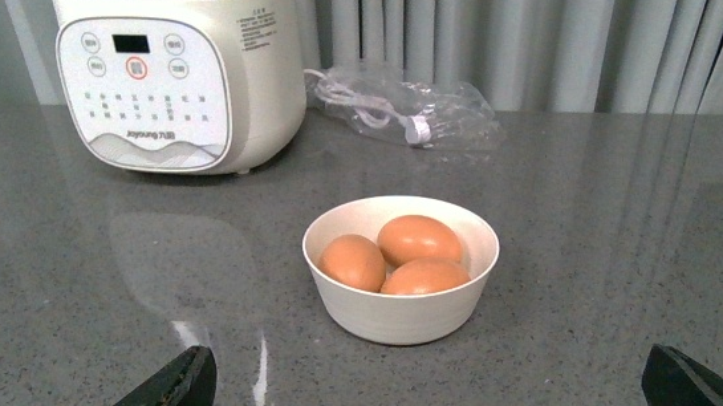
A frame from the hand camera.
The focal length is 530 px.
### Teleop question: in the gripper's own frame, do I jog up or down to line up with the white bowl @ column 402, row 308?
down

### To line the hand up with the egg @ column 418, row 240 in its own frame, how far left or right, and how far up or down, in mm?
right: 18 mm and down: 100 mm

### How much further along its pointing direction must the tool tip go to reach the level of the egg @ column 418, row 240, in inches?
8.7 in

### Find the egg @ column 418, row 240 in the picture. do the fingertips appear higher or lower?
lower

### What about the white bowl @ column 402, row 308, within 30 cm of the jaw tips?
yep

